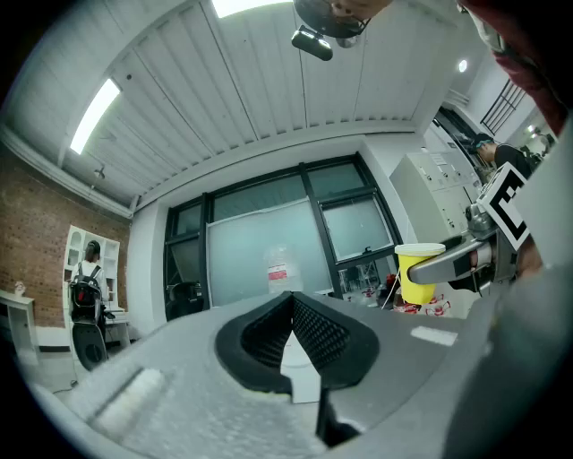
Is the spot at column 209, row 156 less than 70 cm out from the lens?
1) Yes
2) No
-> 2
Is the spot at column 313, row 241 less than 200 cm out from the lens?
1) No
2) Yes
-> 2
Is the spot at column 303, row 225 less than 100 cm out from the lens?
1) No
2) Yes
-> 1
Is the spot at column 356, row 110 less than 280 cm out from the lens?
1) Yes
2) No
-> 1
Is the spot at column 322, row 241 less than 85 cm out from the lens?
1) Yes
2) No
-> 2
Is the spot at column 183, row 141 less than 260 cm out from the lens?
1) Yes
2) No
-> 1
